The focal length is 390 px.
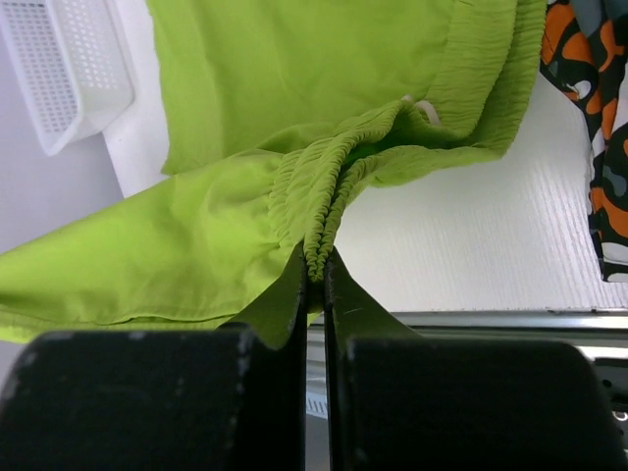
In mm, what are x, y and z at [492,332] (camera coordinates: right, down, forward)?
(159, 85, 334)

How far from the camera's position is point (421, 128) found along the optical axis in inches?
10.16

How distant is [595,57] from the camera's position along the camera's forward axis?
0.226 m

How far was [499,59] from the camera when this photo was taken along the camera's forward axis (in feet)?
0.839

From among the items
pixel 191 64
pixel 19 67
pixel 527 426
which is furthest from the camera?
pixel 19 67

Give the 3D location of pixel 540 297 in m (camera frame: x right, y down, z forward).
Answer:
(0.186, 0.050, 0.306)

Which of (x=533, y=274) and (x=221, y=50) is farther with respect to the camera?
(x=221, y=50)

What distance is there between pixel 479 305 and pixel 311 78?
27.1 centimetres

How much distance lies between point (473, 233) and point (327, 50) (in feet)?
0.710

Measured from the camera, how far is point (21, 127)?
725 millimetres

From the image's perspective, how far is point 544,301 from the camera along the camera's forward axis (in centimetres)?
30.5

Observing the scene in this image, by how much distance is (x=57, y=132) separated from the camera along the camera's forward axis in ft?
2.435

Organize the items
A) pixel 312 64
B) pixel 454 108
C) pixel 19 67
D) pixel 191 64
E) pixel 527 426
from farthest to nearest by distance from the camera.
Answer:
pixel 19 67
pixel 191 64
pixel 312 64
pixel 454 108
pixel 527 426

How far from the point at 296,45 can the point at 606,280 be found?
1.104 feet

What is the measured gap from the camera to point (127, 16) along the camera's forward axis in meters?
0.618

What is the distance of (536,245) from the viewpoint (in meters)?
0.300

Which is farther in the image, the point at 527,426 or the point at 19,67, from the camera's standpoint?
the point at 19,67

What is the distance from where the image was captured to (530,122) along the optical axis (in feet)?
0.932

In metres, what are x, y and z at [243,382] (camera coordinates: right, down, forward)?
(-0.007, 0.014, 0.037)

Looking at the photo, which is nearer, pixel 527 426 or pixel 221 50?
pixel 527 426

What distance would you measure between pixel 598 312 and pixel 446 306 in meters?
0.121

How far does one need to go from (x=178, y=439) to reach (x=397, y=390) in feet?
0.068

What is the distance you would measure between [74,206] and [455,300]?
0.768 meters
